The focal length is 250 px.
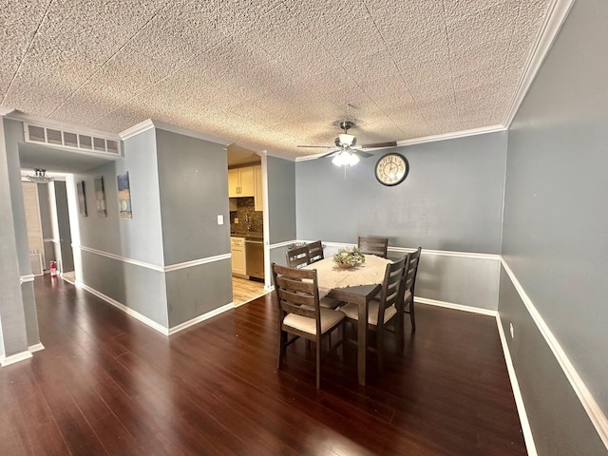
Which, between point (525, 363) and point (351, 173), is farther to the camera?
point (351, 173)

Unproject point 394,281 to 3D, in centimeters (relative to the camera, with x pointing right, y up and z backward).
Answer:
(79, -47, -218)

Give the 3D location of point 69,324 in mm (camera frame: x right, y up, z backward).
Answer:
(-2982, -1228, -3176)

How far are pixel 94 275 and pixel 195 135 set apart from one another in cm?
309

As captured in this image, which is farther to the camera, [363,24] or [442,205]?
[442,205]

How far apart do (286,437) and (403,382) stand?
3.41 feet

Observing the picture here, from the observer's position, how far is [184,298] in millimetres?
3066

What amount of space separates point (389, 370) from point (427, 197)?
2385mm

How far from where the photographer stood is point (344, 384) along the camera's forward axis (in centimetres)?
204

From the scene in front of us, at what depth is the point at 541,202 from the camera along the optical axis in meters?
1.45

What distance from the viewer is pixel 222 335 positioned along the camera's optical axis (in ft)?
9.36

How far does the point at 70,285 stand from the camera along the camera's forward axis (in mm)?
4812

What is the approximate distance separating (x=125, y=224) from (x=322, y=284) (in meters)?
2.82

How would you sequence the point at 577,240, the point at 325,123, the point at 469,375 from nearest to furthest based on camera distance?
the point at 577,240 → the point at 469,375 → the point at 325,123

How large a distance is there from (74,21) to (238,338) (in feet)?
9.09

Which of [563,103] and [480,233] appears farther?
[480,233]

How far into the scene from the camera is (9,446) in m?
1.56

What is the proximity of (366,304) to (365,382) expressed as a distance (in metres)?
0.66

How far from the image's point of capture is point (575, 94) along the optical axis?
105 cm

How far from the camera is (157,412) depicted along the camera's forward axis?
1.79 meters

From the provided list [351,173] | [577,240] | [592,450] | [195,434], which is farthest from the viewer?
[351,173]

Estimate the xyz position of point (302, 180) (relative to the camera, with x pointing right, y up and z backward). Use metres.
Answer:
(-0.03, 0.89, -4.75)

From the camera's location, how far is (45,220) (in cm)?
575
